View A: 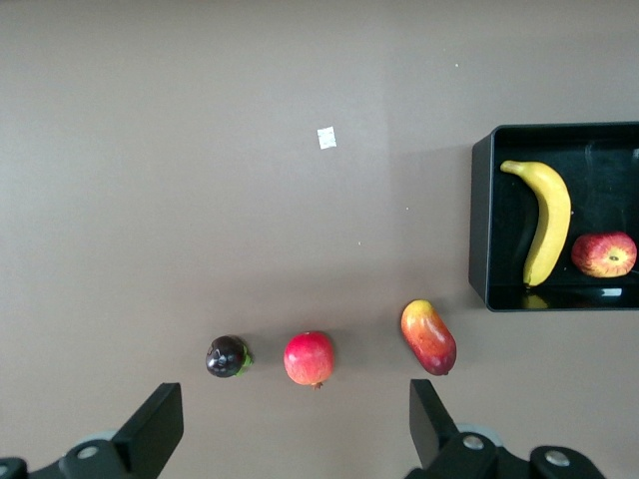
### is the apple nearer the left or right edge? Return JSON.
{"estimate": "right"}

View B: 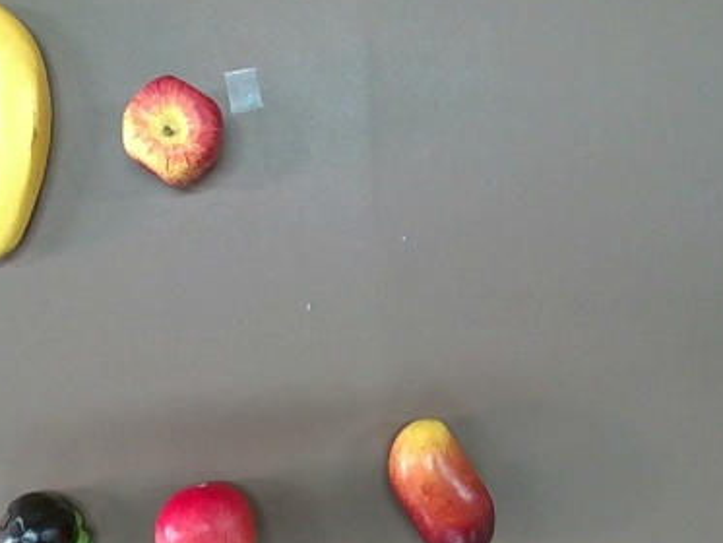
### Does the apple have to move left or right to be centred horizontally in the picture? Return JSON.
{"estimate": "right"}

